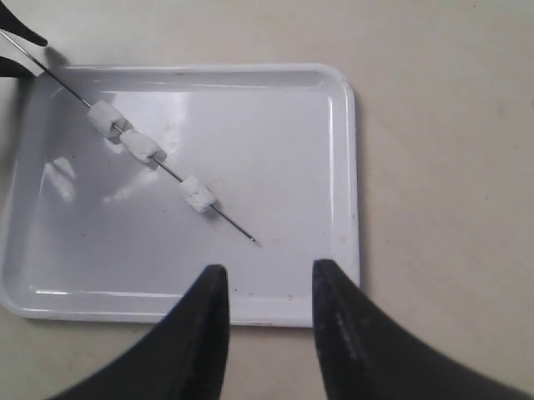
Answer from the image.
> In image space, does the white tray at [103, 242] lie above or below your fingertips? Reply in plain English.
In the photo, the white tray at [103, 242] is above the fingertips.
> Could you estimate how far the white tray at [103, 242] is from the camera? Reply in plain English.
Relative to the camera, the white tray at [103, 242] sits at a depth of 31 centimetres.
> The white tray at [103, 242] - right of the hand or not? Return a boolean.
false
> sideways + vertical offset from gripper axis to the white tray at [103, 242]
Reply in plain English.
The sideways and vertical offset from the gripper's axis to the white tray at [103, 242] is 12 centimetres left and 8 centimetres down.
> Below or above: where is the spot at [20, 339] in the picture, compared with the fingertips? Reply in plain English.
The spot at [20, 339] appears below the fingertips in the picture.
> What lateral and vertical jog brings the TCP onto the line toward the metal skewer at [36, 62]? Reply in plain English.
Aligning the claw with the metal skewer at [36, 62] in the tool frame takes 19 centimetres left and 5 centimetres up.
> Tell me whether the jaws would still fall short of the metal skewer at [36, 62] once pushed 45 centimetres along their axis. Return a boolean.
false
